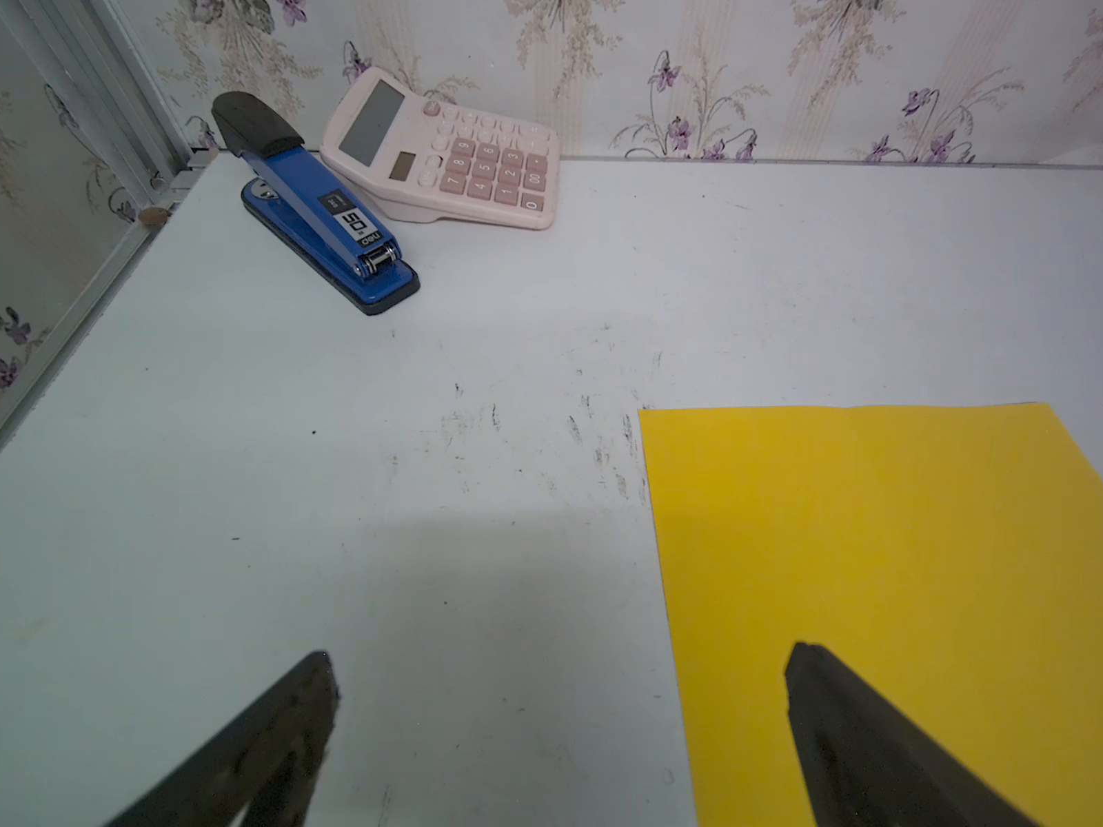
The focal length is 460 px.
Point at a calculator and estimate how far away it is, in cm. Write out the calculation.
Position in the image: (436, 159)
Edge pixels: (328, 123), (555, 202)
Size in the image = sqrt((555 - 328)^2 + (202 - 123)^2) = 240 px
Physical size ≈ 14.7 cm
Depth = focal length * physical size / size in the image = 460 * 14.7 / 240 = 28.2 cm
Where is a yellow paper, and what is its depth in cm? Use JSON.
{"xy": [918, 538], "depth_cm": 19.6}
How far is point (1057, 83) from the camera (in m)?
0.39
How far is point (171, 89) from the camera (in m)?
0.34
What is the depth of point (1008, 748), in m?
0.15
